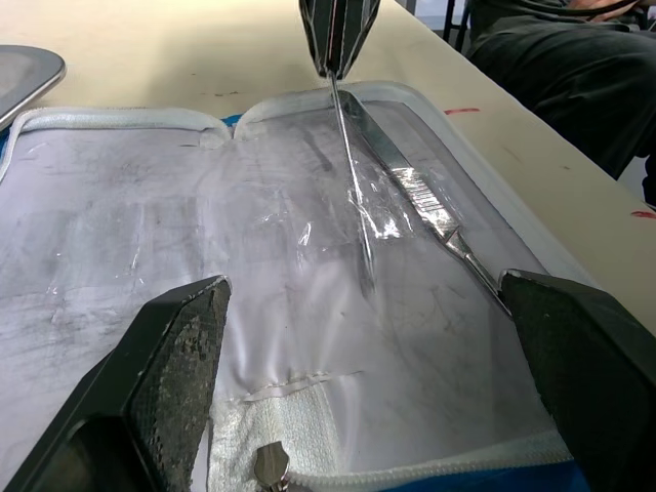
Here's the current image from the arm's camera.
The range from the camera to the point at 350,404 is 9 cm.
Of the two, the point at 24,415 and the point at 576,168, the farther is the point at 576,168.
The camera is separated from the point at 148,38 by 28 cm.
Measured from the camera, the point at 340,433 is 8 cm away.
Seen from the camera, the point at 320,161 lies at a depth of 15 cm.
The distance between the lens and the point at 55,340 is 9 cm.
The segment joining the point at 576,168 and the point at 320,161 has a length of 11 cm.
